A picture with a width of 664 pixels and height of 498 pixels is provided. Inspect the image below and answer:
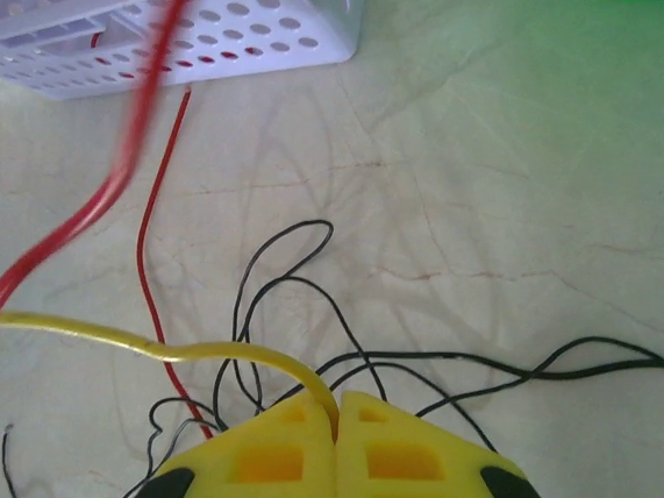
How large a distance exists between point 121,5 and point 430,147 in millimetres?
132

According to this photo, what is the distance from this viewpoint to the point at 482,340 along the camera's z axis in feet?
0.553

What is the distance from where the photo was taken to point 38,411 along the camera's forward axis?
27.3cm

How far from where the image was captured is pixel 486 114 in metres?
0.182

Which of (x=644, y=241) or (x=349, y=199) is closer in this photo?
(x=644, y=241)

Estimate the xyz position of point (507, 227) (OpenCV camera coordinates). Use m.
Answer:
(0.066, -0.008, 0.171)

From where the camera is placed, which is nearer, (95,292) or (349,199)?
(349,199)

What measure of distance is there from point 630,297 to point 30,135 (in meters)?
0.380

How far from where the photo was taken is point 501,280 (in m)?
0.169

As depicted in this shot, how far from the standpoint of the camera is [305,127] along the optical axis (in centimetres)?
22.0

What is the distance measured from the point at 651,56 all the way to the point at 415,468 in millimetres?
166

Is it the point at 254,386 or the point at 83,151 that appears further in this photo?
the point at 83,151

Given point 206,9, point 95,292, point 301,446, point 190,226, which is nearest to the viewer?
point 301,446

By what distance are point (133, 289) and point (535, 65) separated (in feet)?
0.742

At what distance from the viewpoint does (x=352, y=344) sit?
19.1cm

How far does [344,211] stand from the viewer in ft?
0.666

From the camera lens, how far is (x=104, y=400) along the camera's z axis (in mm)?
250

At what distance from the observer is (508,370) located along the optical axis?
0.161 m

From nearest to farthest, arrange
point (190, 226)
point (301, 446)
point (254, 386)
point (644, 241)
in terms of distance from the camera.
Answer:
1. point (301, 446)
2. point (644, 241)
3. point (254, 386)
4. point (190, 226)

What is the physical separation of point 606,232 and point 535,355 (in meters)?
0.049

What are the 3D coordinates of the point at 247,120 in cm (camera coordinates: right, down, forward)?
(-4.4, -6.7, 23.8)

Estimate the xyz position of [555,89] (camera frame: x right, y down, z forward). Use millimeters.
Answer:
(84, -60, 172)

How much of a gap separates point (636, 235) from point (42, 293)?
0.322m
